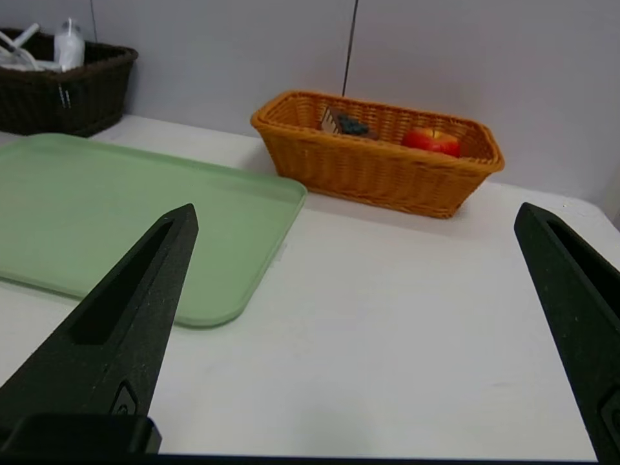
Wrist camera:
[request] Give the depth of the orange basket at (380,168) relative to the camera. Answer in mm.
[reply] Approximately 476 millimetres.
